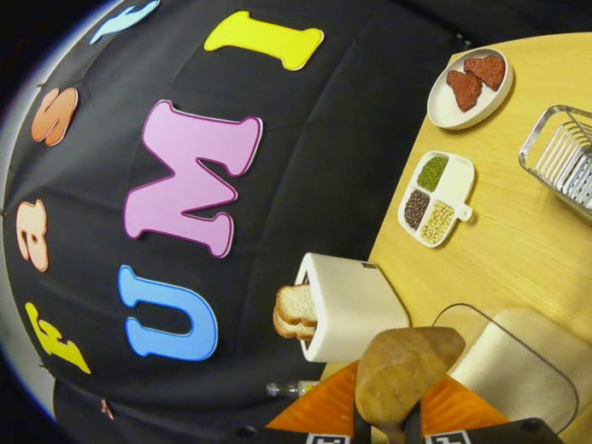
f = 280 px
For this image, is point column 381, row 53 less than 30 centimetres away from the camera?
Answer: no
